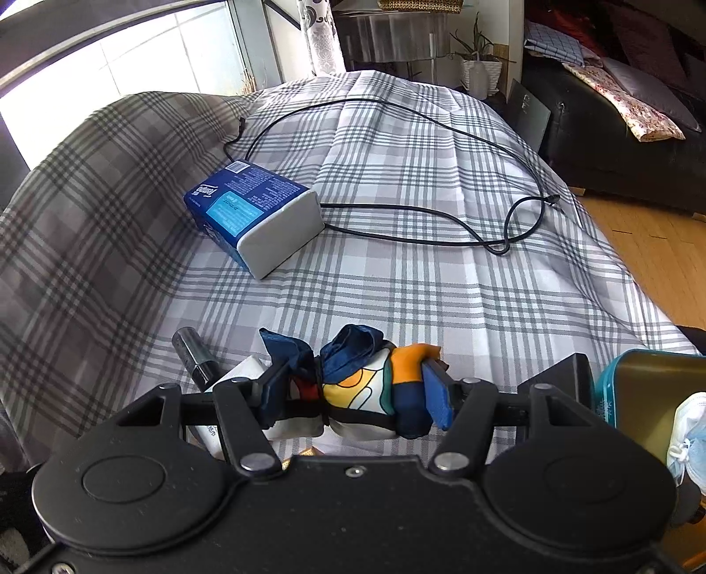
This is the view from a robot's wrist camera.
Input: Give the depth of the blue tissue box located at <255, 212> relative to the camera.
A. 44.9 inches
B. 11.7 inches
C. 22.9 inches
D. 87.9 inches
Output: B.
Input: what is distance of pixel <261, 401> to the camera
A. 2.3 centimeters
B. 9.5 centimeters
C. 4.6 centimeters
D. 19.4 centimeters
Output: B.
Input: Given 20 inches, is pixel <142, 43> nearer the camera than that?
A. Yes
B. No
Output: B.
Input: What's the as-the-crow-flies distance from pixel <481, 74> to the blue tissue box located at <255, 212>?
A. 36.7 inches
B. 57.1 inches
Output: A.
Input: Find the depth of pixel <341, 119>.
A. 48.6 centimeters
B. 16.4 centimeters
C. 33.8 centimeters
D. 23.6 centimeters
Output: A.
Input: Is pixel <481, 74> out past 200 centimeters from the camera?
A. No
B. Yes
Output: A.
